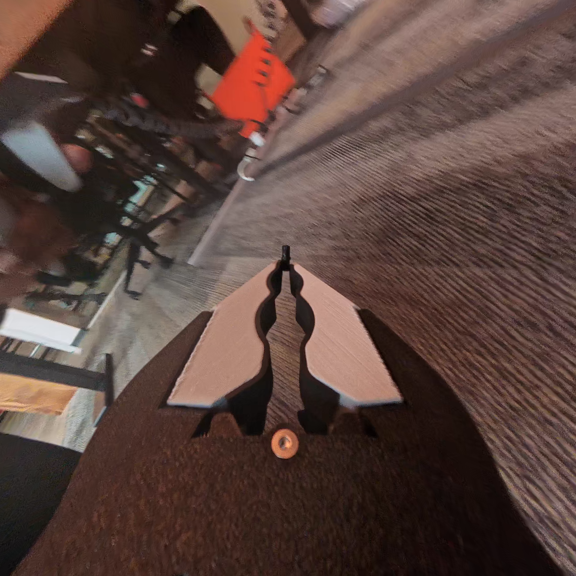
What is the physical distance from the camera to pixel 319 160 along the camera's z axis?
67.6 centimetres

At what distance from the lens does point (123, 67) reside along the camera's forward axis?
33.78 inches

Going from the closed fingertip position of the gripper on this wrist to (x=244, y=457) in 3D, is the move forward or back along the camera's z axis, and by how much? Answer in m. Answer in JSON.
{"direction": "back", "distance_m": 0.103}

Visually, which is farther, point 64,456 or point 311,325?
point 64,456

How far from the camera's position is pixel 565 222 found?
23.8 cm

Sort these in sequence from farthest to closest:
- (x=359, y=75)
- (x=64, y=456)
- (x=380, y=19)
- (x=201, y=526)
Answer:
(x=380, y=19)
(x=359, y=75)
(x=64, y=456)
(x=201, y=526)

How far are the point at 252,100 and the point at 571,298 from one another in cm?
156.1

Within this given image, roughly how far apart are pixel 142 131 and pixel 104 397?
106.8 centimetres

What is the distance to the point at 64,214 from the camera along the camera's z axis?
211 millimetres

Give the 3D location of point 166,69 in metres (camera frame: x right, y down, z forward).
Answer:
(-0.621, -1.118, 1.236)

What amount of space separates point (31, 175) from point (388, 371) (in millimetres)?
271

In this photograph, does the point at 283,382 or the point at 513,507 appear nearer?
the point at 513,507

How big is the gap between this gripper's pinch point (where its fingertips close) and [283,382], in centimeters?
29.0

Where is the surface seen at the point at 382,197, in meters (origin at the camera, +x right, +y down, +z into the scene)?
(0.169, -0.161, 0.431)

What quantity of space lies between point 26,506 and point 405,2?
55.71 inches

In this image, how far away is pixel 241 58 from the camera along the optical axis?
46.94 inches

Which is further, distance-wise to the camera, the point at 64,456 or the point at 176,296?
the point at 176,296

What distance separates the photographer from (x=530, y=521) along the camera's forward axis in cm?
17.3

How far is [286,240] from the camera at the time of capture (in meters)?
0.597

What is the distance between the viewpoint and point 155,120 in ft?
2.567

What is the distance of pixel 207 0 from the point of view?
186.8 centimetres

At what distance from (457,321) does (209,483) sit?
0.965ft

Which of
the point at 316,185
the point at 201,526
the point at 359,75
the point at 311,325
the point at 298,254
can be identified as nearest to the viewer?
the point at 201,526

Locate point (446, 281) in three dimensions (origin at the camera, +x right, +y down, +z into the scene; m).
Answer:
(0.190, -0.008, 0.289)

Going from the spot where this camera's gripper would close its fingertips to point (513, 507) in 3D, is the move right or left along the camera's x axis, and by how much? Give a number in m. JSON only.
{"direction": "right", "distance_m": 0.043}

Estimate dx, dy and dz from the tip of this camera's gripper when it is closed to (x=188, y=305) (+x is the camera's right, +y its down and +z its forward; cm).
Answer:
(-34.8, 7.6, 69.5)

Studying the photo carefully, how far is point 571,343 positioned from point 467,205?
0.633ft
